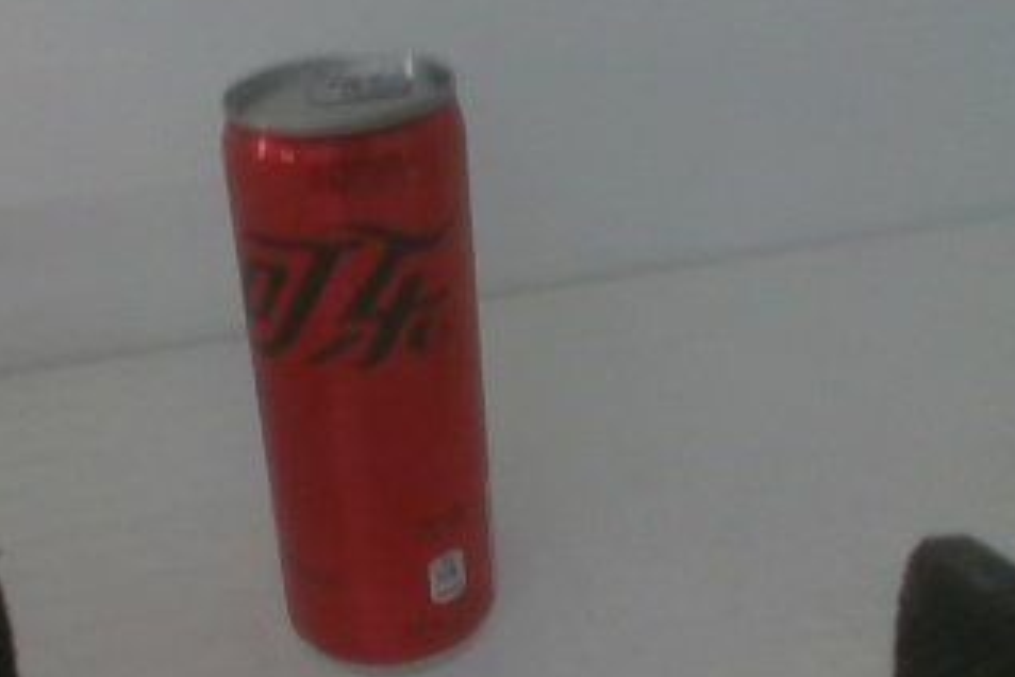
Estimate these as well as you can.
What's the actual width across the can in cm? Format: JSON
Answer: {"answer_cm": 5.0}
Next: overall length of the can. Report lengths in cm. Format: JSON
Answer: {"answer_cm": 15.1}
